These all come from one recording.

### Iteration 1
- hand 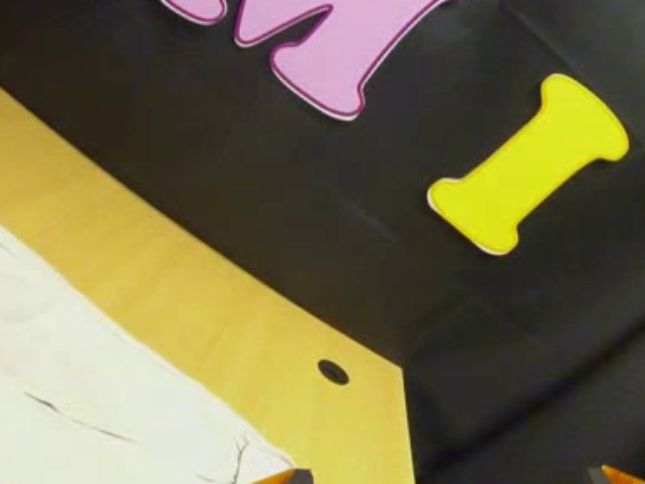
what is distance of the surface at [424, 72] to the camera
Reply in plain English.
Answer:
Approximately 71.8 cm.
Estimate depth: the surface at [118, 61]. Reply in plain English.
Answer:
The surface at [118, 61] sits about 74.3 cm away.
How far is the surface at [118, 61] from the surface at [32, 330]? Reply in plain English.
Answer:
The distance is about 51.0 cm.

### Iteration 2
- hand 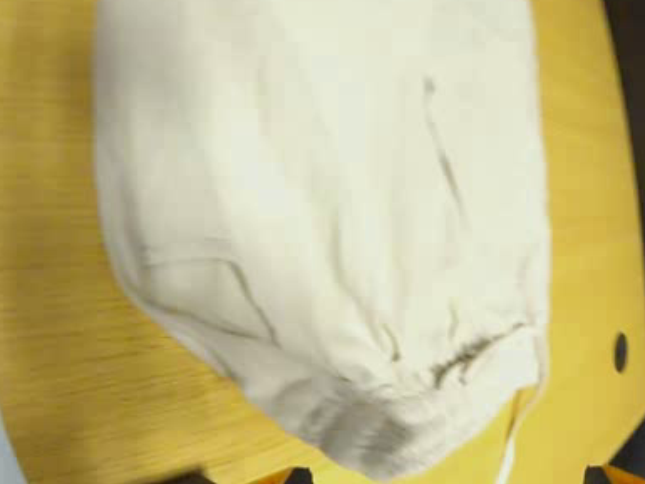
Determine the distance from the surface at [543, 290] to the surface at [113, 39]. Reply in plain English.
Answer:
roughly 32.7 cm
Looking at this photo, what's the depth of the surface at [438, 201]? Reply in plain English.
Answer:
About 27.9 cm from the camera.
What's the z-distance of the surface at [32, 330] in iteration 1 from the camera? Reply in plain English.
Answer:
The camera is 42.3 cm from the surface at [32, 330] in iteration 1.
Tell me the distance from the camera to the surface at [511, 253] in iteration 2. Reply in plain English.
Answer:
Roughly 33.3 cm from the viewpoint.

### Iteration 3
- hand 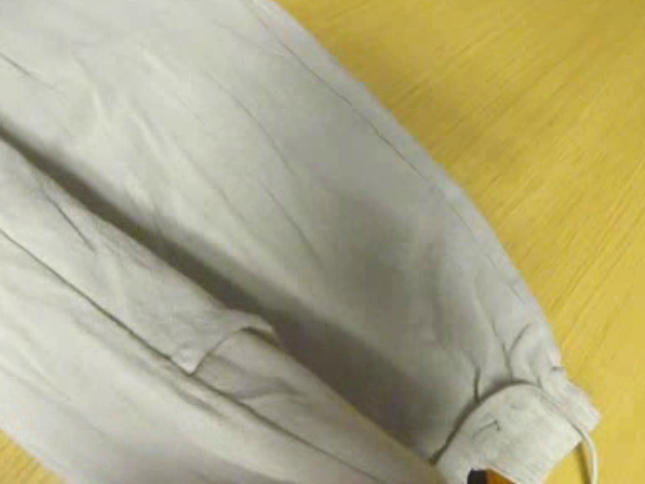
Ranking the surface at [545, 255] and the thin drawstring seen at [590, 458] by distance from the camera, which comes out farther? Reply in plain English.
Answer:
The surface at [545, 255] is the more distant one.
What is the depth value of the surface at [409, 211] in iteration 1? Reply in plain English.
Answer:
The surface at [409, 211] in iteration 1 sits about 80.7 cm away.
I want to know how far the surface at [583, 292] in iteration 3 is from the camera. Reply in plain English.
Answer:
Its depth is about 21.3 cm.
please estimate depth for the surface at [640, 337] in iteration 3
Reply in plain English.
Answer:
20.9 cm, roughly.
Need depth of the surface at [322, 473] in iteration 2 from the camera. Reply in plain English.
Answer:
Somewhere near 22.3 cm.
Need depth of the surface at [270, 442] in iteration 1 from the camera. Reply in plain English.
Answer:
Estimated at 51.6 cm.
